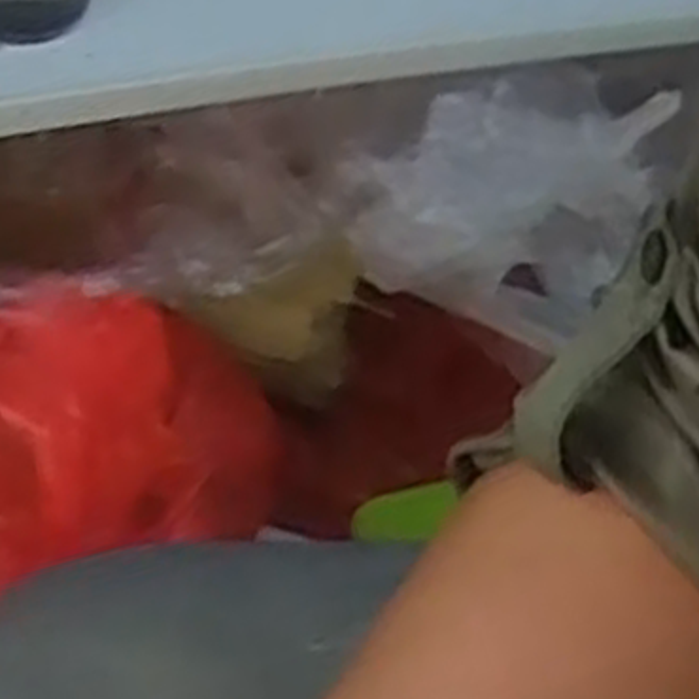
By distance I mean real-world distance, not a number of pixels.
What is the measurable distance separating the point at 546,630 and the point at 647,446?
2.33 inches

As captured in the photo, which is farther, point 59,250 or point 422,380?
point 422,380

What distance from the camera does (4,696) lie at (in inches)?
20.16

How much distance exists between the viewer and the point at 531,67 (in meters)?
0.724

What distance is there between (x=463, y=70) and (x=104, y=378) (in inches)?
9.94

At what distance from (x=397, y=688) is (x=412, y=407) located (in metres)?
0.585

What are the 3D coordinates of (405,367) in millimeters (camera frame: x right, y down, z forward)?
(37, 12, 1006)

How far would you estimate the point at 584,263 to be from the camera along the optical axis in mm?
846

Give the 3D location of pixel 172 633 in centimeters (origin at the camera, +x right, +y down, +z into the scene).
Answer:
(-6.2, 10.0, 51.3)

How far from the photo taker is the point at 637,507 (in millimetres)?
421

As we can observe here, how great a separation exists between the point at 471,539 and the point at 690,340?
0.093 m

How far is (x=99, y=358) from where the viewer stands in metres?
0.787

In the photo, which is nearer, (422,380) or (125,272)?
(125,272)

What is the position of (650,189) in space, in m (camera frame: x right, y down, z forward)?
(0.160, -0.086, 0.795)

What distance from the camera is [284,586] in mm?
526

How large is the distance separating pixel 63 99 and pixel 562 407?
12.13 inches

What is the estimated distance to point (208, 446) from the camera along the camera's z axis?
2.633ft

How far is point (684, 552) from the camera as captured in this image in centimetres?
42.6

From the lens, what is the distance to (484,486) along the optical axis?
454 mm

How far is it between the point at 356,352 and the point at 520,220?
0.298 m
